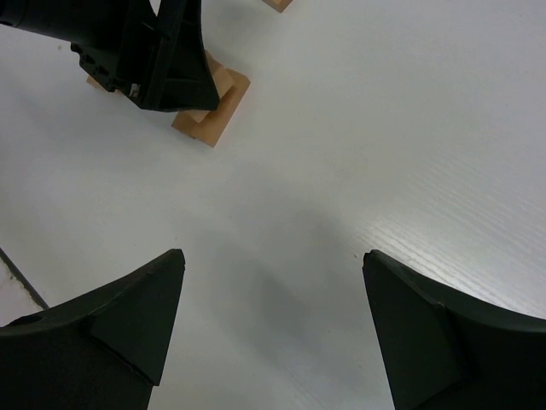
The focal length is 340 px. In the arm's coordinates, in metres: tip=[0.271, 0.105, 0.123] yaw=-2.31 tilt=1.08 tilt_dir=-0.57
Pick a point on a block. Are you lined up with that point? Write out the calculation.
Block: at (207, 131)
Spot straight below the gripper: (326, 266)
Gap right in the picture ≈ -0.107 m
Gap up in the picture ≈ 0.129 m
Picture right, in the arm's axes = (cos(yaw), sin(yaw)) = (cos(-2.31), sin(-2.31)) = (-0.674, -0.739)
Picture up, in the arm's axes = (-sin(yaw), cos(yaw)) = (0.739, -0.674)
Move = gap right * picture right + gap up * picture up = -0.107 * (-0.674, -0.739) + 0.129 * (0.739, -0.674) = (0.167, -0.008) m
New position = tip + move = (0.271, 0.105) + (0.167, -0.008) = (0.438, 0.097) m
Distance to move = sqrt(0.167^2 + (-0.008)^2) = 0.167 m
Lined up (within 0.02 m)? 0.167 >= 0.02, so no
